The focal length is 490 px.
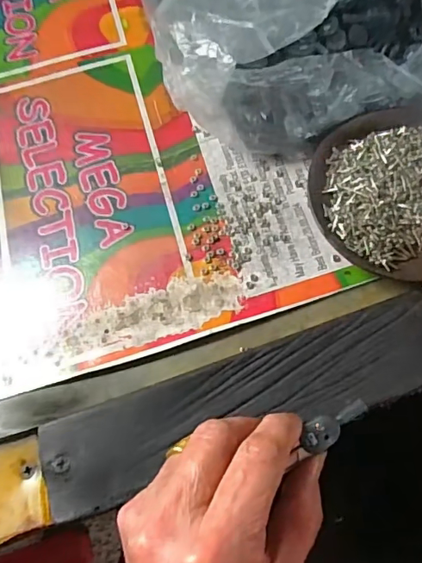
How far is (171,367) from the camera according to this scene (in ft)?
0.911

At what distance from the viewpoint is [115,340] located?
284 millimetres

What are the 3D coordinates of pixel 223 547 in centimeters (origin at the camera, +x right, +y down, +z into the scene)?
(0.5, 8.9, 17.0)

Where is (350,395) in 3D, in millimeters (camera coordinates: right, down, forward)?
(73, 59, 252)

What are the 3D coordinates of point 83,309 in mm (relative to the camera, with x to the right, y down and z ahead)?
(-72, 16, 295)

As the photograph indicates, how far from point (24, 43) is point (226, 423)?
32.8cm

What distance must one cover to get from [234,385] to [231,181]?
131mm

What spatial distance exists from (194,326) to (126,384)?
0.159ft

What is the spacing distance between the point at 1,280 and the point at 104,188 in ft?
0.274

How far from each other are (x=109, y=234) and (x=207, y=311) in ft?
0.270

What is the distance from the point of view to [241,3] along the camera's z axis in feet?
1.066

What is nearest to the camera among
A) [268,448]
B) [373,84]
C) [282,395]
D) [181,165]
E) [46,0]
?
[268,448]

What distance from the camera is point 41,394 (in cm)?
28.0

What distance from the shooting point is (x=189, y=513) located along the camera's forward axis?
0.185m

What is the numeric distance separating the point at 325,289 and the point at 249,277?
1.77 inches

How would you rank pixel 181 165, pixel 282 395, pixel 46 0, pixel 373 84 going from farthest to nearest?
pixel 46 0 > pixel 181 165 > pixel 373 84 > pixel 282 395

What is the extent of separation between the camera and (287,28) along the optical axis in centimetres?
31.7

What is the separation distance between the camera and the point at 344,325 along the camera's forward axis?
0.862 feet

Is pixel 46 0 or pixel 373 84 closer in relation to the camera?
pixel 373 84

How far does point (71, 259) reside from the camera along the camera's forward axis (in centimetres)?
30.9

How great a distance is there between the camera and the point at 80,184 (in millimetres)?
329

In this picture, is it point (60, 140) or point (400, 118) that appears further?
point (60, 140)
